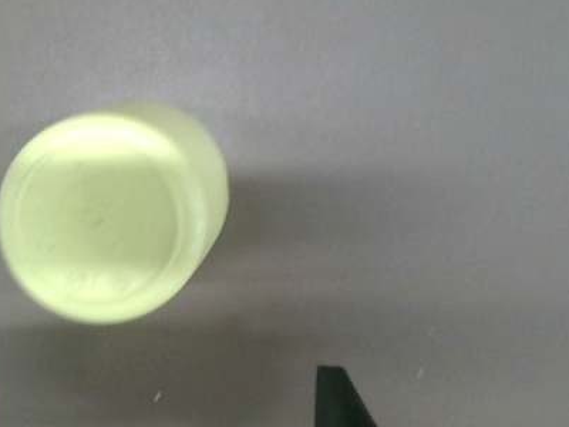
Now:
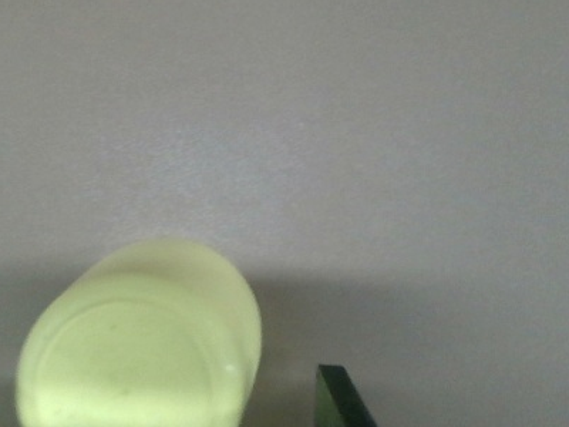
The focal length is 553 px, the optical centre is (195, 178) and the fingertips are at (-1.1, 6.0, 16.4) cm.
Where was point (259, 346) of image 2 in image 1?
[230, 203]
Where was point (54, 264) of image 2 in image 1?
[26, 134]
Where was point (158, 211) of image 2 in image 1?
[120, 75]
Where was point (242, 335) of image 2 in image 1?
[207, 179]
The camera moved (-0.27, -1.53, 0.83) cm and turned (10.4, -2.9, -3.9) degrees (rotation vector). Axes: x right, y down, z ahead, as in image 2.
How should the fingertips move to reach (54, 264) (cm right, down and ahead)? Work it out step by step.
Same point in image 1: (26, 134)
Lens distortion: small
Corrected for the turn = (26, 134) rotated by (-10.4, 2.9, 3.9) degrees = (56, 224)
Shift in y = 224 - 264 = -40 px
Pixels from centre = 224 - 178 = 46 px
Depth = (focal length * move down - pixels from centre * move ahead) / shift = (553 * (-1.53) - 46 * 0.83) / (-40) = (-846.09 - 38.18) / (-40) = -884.27 / (-40) = 22.1 cm
Right of the camera = (x - centre x) * depth / focal length = (54 - 195) * 22.1 / 553 = -5.6 cm
Down from the camera = (y - centre y) * depth / focal length = (264 - 178) * 22.1 / 553 = 3.4 cm
Offset = (right, down, depth) - fingertips = (-5.6, 3.4, 22.1) - (-1.1, 6.0, 16.4) = (-4.5, -2.6, 5.7) cm
Is that point where the fingertips would close? no
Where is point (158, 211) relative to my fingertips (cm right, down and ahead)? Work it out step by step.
Same point in image 1: (120, 75)
Lens distortion: small
Corrected for the turn = (120, 75) rotated by (-10.4, 2.9, 3.9) degrees = (153, 173)
Shift in y = 173 - 211 = -38 px
Pixels from centre = 173 - 178 = -5 px
Depth = (focal length * move down - pixels from centre * move ahead) / shift = (553 * (-1.53) - (-5) * 0.83) / (-38) = (-846.09 - (-4.15)) / (-38) = -841.94 / (-38) = 22.2 cm
Right of the camera = (x - centre x) * depth / focal length = (158 - 195) * 22.2 / 553 = -1.5 cm
Down from the camera = (y - centre y) * depth / focal length = (211 - 178) * 22.2 / 553 = 1.3 cm
Offset = (right, down, depth) - fingertips = (-1.5, 1.3, 22.2) - (-1.1, 6.0, 16.4) = (-0.4, -4.7, 5.8) cm
Is that point where the fingertips would close? no
